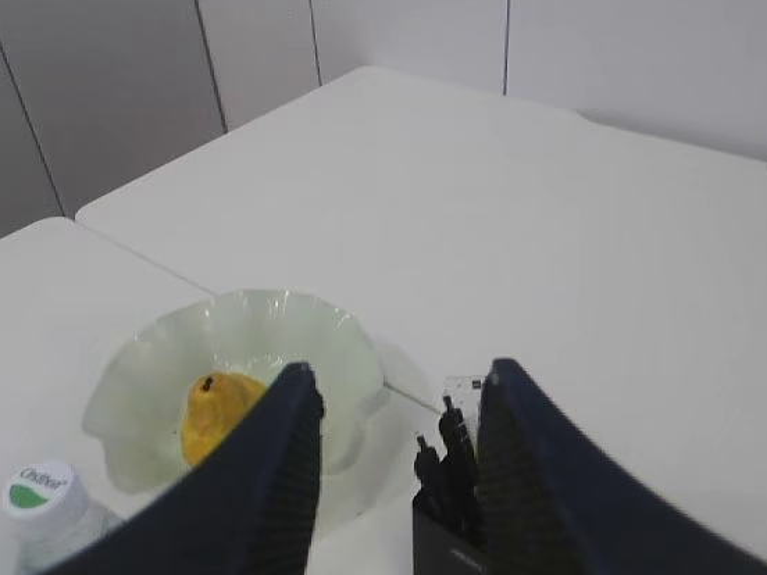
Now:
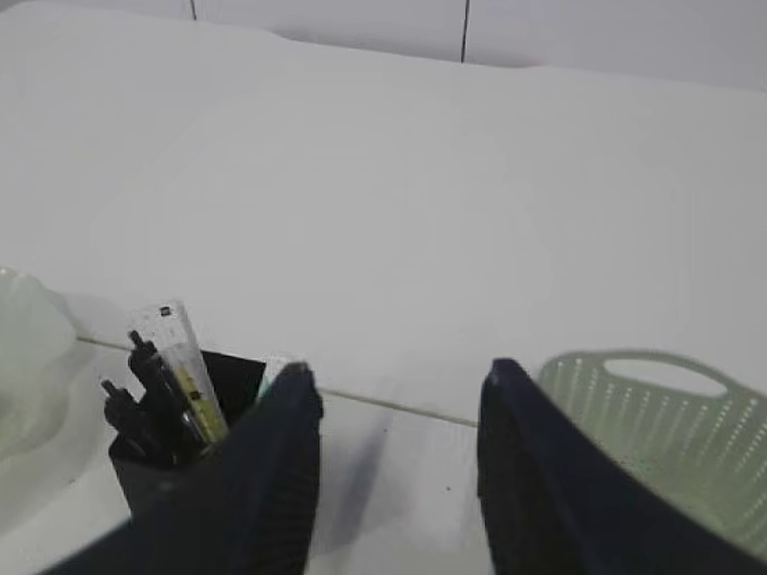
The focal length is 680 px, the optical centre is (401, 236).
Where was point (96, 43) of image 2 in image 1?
[418, 113]
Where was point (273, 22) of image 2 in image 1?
[578, 106]
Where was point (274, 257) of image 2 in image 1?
[556, 341]
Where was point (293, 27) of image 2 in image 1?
[598, 111]
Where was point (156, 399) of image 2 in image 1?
[455, 465]
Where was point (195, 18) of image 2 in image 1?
[504, 93]
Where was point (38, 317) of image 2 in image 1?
[354, 356]
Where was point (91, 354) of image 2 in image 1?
[387, 398]
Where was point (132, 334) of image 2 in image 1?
[446, 398]
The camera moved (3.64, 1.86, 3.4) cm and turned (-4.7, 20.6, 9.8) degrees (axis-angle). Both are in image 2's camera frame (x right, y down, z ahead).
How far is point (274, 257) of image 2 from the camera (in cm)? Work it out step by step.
Match in image 1: (556, 341)
Lens distortion: small
Corrected for the turn = (556, 341) rotated by (4.7, -20.6, -9.8) degrees = (320, 276)
Disparity in x = 320 - 274 = 46 px
Pixels from centre = 320 - 401 = -81 px
Depth = (focal length × move right - pixels from centre × move ahead) / disparity = (680 × 3.64 - (-81) × 3.4) / 46 = (2475.2 - (-275.4)) / 46 = 2750.6 / 46 = 59.8 cm
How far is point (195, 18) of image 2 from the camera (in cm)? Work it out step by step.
Match in image 1: (504, 93)
Lens distortion: small
Corrected for the turn = (504, 93) rotated by (4.7, -20.6, -9.8) degrees = (225, 36)
Disparity in x = 225 - 195 = 30 px
Pixels from centre = 225 - 401 = -176 px
Depth = (focal length × move right - pixels from centre × move ahead) / disparity = (680 × 3.64 - (-176) × 3.4) / 30 = (2475.2 - (-598.4)) / 30 = 3073.6 / 30 = 102.5 cm
